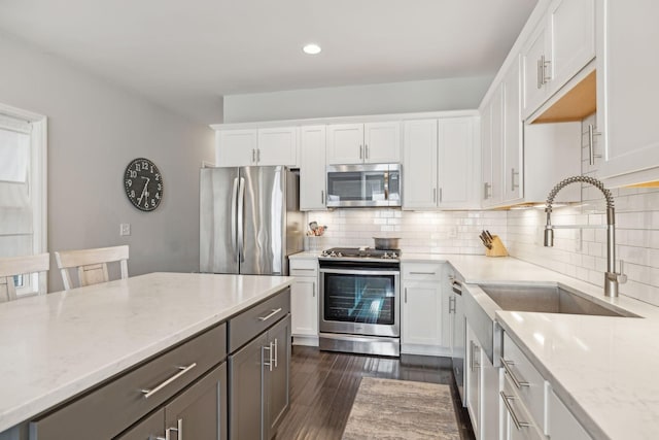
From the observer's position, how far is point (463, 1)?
8.02 ft

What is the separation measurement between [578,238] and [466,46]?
189cm

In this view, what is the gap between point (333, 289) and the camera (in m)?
3.51

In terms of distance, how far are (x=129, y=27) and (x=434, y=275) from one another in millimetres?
3247

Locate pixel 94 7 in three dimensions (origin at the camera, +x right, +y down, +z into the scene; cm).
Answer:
(-164, -148, 252)

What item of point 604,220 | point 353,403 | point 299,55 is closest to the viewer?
point 604,220

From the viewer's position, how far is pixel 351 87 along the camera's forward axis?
4.04m

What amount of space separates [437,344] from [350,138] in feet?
7.15

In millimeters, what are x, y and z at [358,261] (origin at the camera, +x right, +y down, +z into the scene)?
(280, 392, 3434)

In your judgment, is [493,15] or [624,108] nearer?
[624,108]

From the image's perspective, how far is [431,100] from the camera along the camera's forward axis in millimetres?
3883

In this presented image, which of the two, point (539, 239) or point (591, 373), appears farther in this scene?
point (539, 239)

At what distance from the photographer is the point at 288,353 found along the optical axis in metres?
2.12

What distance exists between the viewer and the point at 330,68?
11.6 ft

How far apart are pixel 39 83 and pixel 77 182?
893 mm

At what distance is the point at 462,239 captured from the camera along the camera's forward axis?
3.80 metres

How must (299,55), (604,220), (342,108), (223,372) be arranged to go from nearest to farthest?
(223,372) < (604,220) < (299,55) < (342,108)

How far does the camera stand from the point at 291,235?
3.73m

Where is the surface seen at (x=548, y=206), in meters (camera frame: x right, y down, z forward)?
(1.00, -0.06, 1.65)

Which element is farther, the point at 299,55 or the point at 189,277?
the point at 299,55

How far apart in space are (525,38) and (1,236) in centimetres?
393

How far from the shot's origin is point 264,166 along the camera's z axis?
367 cm

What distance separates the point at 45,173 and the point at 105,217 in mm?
771
